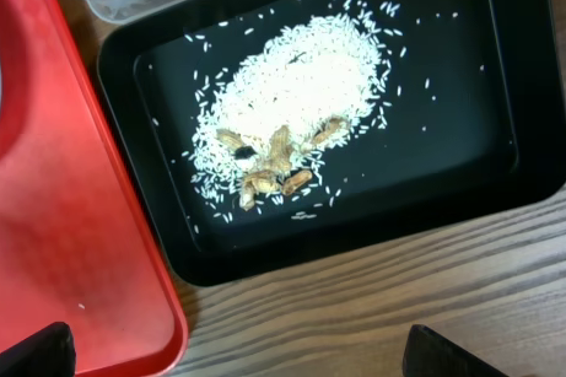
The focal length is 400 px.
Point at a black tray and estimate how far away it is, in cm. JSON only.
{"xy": [467, 160], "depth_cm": 28.4}
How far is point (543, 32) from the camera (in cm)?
23.1
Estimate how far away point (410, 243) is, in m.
0.305
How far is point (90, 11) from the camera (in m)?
0.291
